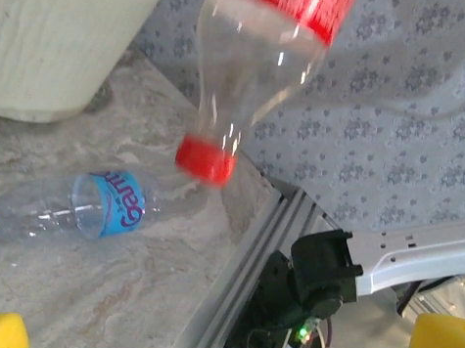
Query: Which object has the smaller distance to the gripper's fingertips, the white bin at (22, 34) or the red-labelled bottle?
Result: the red-labelled bottle
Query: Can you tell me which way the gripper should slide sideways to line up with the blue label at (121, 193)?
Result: left
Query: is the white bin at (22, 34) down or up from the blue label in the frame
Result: up
